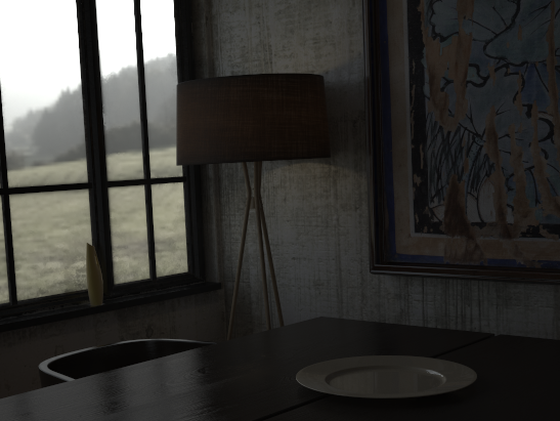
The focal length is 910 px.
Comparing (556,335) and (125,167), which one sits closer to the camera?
(556,335)

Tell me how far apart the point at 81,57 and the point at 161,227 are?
3.34 ft

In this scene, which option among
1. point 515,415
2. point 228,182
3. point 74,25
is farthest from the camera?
point 228,182

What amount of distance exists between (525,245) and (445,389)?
5.26 feet

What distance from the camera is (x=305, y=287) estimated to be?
4.84 meters

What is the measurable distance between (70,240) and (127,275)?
0.43m

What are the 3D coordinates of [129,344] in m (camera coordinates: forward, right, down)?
(3.55, -0.60, 0.53)

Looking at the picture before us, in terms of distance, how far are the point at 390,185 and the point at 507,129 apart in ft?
2.06

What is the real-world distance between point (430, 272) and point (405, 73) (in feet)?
3.04

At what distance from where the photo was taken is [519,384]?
8.68 ft

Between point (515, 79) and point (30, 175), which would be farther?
point (30, 175)

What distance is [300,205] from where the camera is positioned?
4819 millimetres

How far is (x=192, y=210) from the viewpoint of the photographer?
514 cm

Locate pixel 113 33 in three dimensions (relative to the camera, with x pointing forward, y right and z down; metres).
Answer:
(4.72, -0.87, -0.92)

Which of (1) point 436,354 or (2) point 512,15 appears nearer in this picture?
(1) point 436,354

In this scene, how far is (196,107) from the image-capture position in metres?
4.19

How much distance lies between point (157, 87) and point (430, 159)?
1.59 m

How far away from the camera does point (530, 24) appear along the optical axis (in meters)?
3.92

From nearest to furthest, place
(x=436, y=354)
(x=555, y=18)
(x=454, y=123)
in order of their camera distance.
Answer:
(x=436, y=354) → (x=555, y=18) → (x=454, y=123)

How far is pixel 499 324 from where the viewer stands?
4.15 m

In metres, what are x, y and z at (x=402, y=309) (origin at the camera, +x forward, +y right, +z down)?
(4.47, 0.60, 0.49)

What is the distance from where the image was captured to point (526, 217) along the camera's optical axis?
398 centimetres

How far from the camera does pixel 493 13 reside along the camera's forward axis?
402cm
